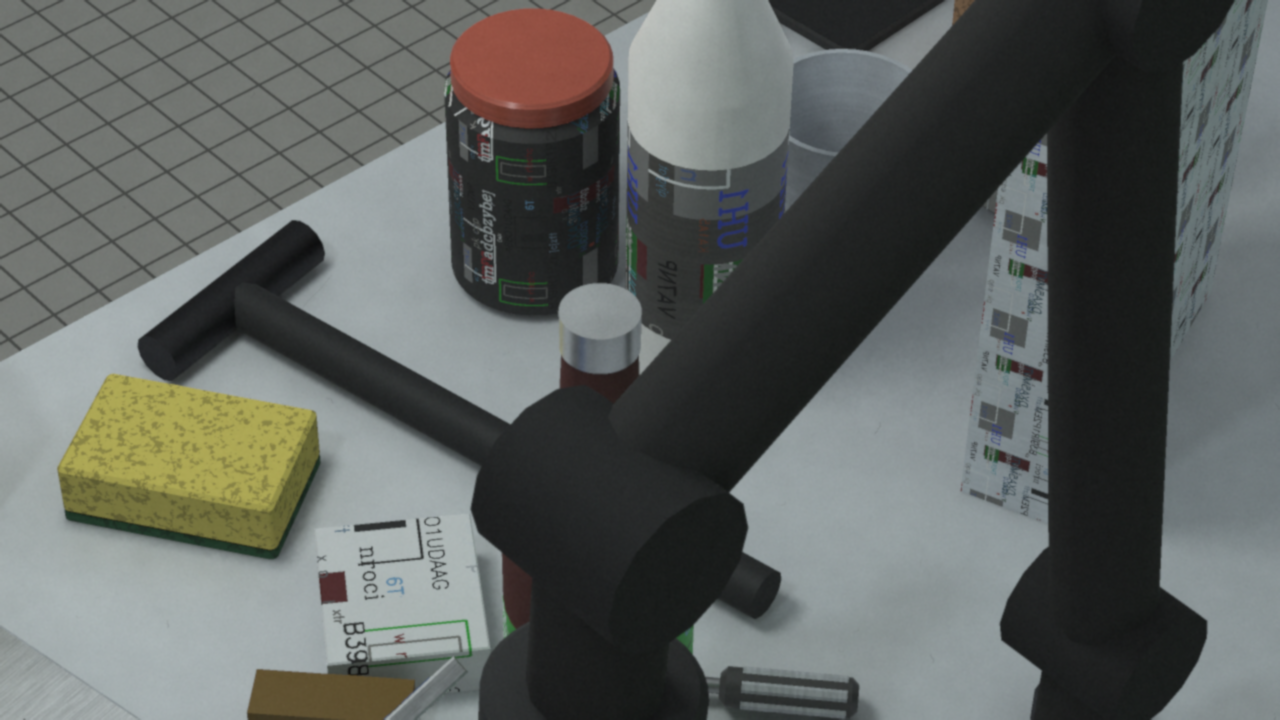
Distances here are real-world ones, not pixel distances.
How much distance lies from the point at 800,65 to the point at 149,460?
399 millimetres

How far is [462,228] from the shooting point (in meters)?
1.494

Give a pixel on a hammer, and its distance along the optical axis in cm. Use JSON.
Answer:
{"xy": [352, 366], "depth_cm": 145.7}

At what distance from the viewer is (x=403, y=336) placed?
4.943 ft

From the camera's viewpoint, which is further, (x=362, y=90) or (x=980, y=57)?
(x=362, y=90)

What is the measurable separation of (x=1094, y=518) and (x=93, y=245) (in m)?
1.660

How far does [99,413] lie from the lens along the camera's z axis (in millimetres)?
1414

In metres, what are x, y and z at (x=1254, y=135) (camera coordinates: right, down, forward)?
(0.336, -0.123, 1.632)

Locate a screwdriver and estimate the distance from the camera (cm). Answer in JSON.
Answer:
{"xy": [786, 692], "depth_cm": 131.8}

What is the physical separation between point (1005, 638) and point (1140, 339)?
0.208m

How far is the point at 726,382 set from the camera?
2.804 feet

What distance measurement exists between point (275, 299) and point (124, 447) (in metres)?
0.130

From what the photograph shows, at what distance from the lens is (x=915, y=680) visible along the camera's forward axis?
4.418ft

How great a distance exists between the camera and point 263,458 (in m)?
1.393

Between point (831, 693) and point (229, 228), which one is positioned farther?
point (229, 228)

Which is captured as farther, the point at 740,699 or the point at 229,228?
the point at 229,228

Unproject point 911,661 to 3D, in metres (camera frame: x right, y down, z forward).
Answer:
(0.123, 0.137, 1.355)

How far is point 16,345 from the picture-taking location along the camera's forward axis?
2.513 m

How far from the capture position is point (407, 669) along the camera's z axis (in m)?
1.322
